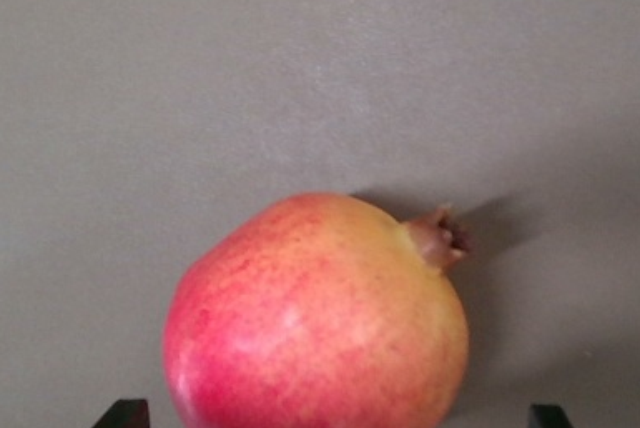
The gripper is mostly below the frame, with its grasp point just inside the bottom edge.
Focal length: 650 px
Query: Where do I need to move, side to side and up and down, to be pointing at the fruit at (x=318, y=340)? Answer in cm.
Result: Jog 0.4 cm left and 2.9 cm up.
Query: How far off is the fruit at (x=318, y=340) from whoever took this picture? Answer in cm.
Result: It's roughly 13.7 cm from the lens.
